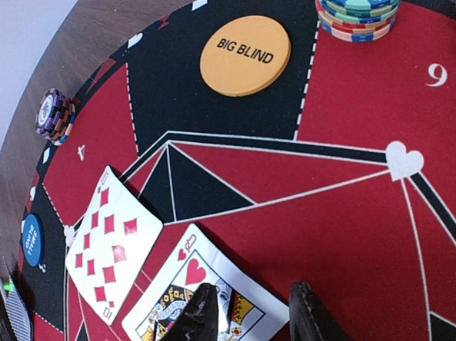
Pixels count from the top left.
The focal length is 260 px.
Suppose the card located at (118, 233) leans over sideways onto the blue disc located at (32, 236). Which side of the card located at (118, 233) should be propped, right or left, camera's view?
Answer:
left
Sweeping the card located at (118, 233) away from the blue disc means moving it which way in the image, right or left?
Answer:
right
